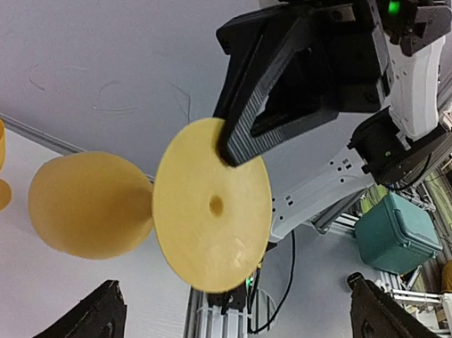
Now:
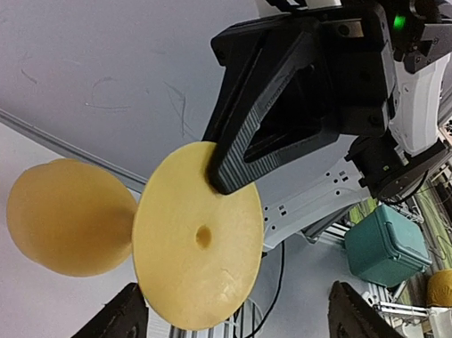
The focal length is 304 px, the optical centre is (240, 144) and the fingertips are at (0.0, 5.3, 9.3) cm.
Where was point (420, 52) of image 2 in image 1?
[415, 35]
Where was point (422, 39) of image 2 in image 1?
[416, 22]
